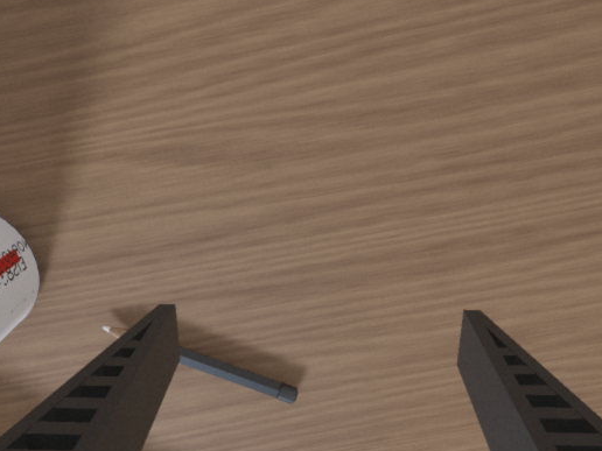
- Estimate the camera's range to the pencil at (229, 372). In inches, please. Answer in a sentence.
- I'd say 10.6 in.
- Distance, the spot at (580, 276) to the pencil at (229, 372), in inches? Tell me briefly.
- About 7.0 in.
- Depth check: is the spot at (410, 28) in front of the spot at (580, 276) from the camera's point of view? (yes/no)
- yes
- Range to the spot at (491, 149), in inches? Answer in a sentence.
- It's about 9.6 in away.
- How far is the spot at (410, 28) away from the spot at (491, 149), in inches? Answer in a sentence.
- That's roughly 2.5 in.
